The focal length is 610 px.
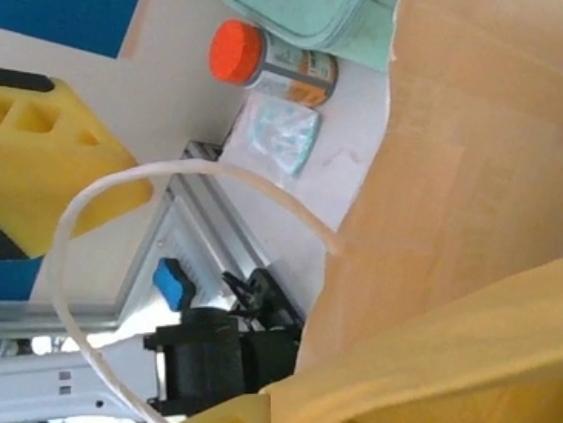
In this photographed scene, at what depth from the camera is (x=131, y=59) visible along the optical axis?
2.067 ft

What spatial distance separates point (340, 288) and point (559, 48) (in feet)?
0.33

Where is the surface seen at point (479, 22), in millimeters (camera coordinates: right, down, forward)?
(54, -52, 168)

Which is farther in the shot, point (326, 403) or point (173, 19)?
point (173, 19)

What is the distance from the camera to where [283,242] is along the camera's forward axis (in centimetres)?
59.1

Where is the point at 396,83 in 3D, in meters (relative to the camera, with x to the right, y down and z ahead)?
(0.031, -0.034, 0.162)

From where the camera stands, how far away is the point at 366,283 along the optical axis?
18.0 cm

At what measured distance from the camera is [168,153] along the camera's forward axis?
0.73 meters

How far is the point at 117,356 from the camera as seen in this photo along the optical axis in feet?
1.49

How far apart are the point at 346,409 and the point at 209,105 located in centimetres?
66.1

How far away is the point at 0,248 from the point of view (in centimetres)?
18.3

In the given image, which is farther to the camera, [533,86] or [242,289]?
[242,289]

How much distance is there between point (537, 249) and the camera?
9.42 inches

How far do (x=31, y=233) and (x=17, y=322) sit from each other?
24.78 inches

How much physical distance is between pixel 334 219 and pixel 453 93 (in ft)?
1.18

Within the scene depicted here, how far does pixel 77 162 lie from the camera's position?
14.7cm

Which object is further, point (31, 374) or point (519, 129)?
point (31, 374)

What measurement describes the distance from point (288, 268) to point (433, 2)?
438 mm

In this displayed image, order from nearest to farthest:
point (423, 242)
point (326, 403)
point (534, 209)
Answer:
point (326, 403), point (423, 242), point (534, 209)

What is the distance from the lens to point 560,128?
8.91 inches

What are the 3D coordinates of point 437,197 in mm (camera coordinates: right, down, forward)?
(50, -4, 194)

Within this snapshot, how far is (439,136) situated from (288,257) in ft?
1.33

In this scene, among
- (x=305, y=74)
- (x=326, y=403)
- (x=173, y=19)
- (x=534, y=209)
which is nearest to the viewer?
(x=326, y=403)
